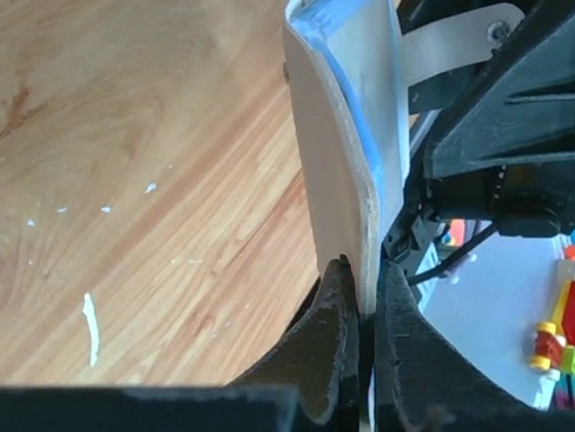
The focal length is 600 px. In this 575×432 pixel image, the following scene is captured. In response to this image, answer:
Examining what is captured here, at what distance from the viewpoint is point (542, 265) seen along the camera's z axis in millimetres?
812

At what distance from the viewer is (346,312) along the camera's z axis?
10.7 cm

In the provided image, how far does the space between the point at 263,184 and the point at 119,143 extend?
100mm

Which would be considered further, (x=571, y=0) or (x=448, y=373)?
(x=571, y=0)

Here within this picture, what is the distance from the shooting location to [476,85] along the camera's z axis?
19.1 cm

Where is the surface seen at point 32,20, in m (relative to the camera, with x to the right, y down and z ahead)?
(-0.103, -0.080, 0.258)

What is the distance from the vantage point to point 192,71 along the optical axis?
0.322 metres

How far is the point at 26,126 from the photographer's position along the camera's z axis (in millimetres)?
259

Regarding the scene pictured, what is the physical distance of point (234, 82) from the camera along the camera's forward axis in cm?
34.5

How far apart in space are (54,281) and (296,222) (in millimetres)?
162

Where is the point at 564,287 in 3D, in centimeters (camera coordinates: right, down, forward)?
(42.9, 11.1, 87.7)

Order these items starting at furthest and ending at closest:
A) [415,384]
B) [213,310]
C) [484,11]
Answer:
[213,310], [484,11], [415,384]

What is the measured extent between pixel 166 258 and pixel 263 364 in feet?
0.787

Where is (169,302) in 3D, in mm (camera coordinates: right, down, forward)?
(-59, 44, 320)

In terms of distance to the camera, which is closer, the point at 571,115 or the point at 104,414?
the point at 104,414

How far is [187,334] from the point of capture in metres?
0.329

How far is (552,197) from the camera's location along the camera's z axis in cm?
41.7

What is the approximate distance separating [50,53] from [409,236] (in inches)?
12.18

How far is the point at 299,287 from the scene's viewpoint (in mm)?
401

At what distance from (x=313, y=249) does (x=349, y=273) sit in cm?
28.1

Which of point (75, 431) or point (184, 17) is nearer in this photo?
point (75, 431)

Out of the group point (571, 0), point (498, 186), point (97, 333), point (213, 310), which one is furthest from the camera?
point (498, 186)

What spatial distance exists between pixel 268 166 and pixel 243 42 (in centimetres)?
7.5
